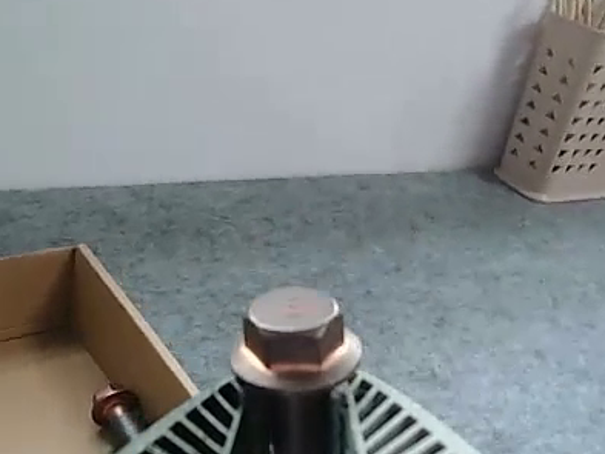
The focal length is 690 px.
The distance between the lens and pixel (393, 11) is 548mm.
From the lens, pixel (82, 414) is about 315mm away.
Along the camera's viewing axis, pixel (128, 145) is 504mm out.
Relative to the camera, pixel (498, 54) sits at a depth of 620mm.
In camera coordinates, pixel (265, 356) has a depth of 114mm.
The depth at pixel (183, 154) is 528mm.
Looking through the camera, pixel (590, 76) is about 585mm away.
